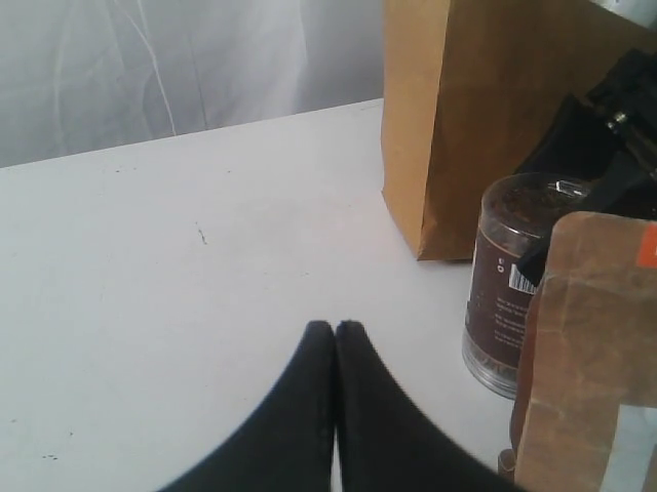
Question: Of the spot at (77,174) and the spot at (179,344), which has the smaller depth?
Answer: the spot at (179,344)

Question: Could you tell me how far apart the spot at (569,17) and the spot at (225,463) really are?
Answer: 281mm

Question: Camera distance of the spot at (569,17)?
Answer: 267mm

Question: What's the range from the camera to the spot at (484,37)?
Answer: 269mm

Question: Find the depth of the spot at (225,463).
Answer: 65mm

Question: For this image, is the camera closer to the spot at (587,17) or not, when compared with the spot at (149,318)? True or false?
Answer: true

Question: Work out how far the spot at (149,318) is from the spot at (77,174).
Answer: 236mm

